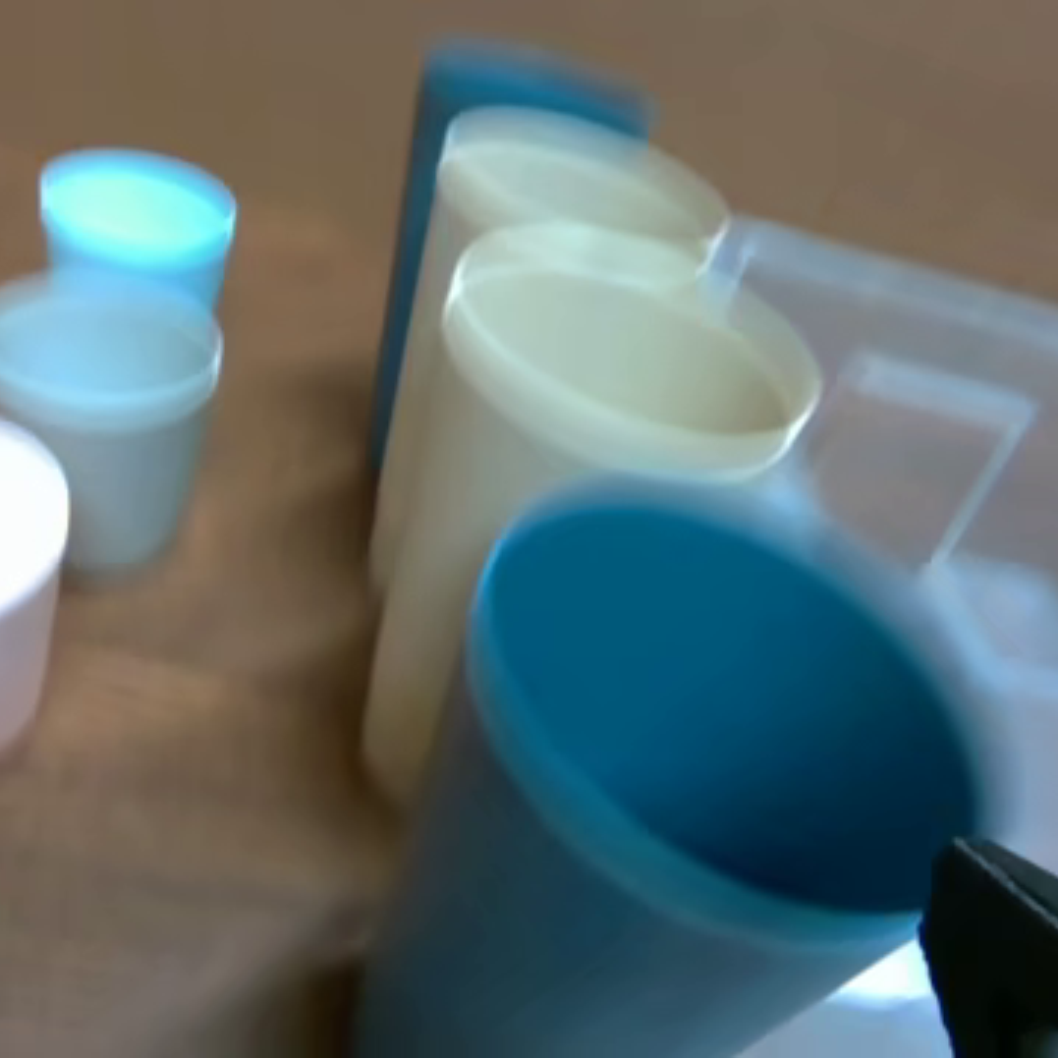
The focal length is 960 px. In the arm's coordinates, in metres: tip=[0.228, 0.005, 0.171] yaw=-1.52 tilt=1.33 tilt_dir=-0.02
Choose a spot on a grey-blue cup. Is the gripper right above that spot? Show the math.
Grey-blue cup: pixel (705, 779)
Where the gripper would land: below the image
Gap right in the image ~ 0.079 m
Gap up in the image ~ 0.078 m
Image right, in the arm's axes = (cos(yaw), sin(yaw)) = (cos(-1.52), sin(-1.52)) = (0.051, -0.999)
Image up, in the arm's axes = (-sin(yaw), cos(yaw)) = (0.999, 0.051)
Move = gap right * image right + gap up * image up = 0.079 * (0.051, -0.999) + 0.078 * (0.999, 0.051) = (0.082, -0.075) m
Target = tip + move = (0.228, 0.005) + (0.082, -0.075) = (0.310, -0.070) m
Length of the move = sqrt(0.082**2 + (-0.075)**2) = 0.111 m
Lined up (within 0.02 m)? 0.111 >= 0.02, so no
